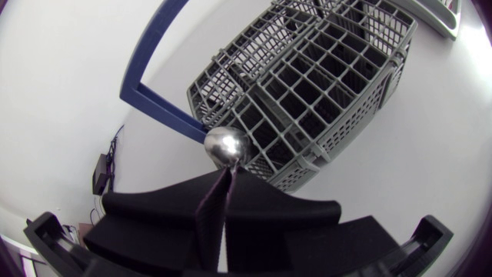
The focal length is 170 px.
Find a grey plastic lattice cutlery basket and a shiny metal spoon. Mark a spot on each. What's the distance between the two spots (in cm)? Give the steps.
Grey plastic lattice cutlery basket: at (323, 85), depth: about 11.3 cm
Shiny metal spoon: at (224, 146), depth: about 11.3 cm
Difference in the image plane: about 8.2 cm
Depth difference = 11.3 - 11.3 = 0.0 cm
Straight-line distance = sqrt(difference in the image plane^2 + depth difference^2) = sqrt(8.2^2 + 0.0^2) = 8.2 cm
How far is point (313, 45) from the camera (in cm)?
12.0
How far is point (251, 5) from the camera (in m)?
0.398
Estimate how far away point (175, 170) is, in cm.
35.3
